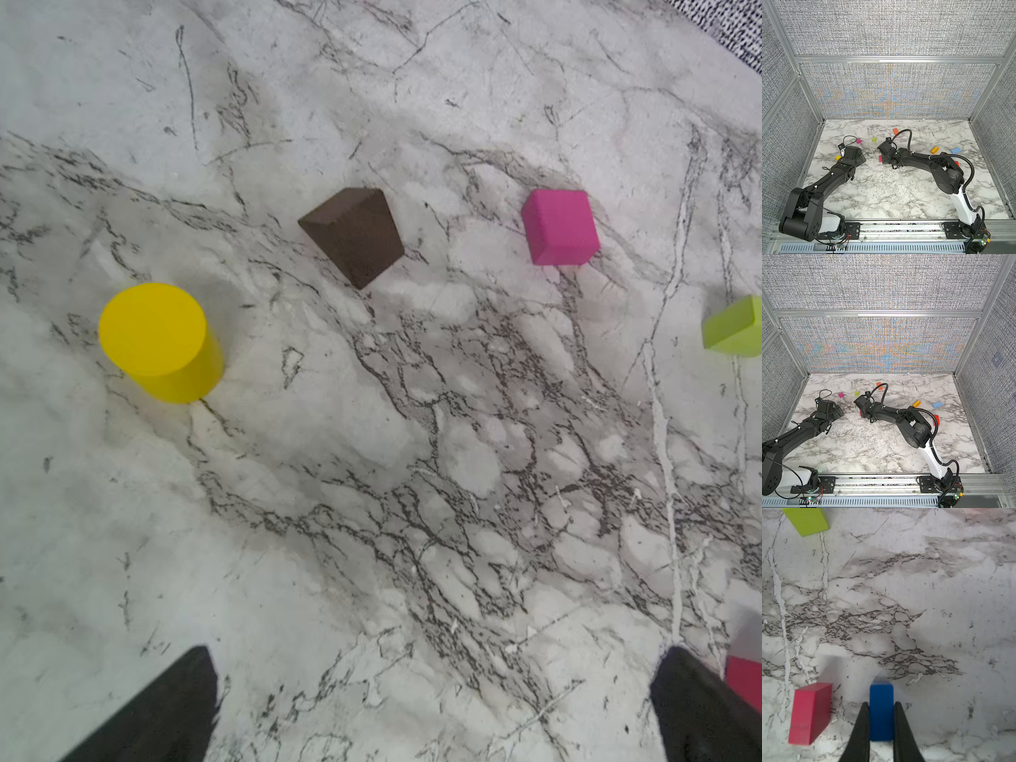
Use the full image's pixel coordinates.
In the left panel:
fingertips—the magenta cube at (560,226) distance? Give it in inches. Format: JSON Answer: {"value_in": 7.5}
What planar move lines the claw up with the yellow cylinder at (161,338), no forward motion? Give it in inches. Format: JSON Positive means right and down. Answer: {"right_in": -3.3, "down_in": -1.8}
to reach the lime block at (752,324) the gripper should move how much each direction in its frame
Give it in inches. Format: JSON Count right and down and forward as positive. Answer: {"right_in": 6.0, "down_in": -1.1, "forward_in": 5.7}
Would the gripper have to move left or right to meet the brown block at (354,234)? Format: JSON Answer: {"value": "left"}
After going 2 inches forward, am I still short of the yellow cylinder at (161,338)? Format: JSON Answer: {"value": true}
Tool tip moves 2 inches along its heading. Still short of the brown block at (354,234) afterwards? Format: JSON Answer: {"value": true}
